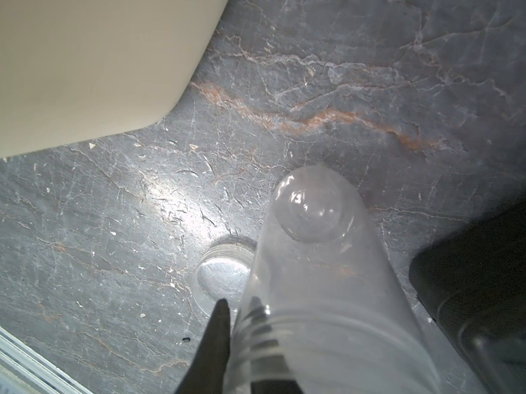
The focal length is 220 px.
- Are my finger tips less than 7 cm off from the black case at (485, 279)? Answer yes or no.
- no
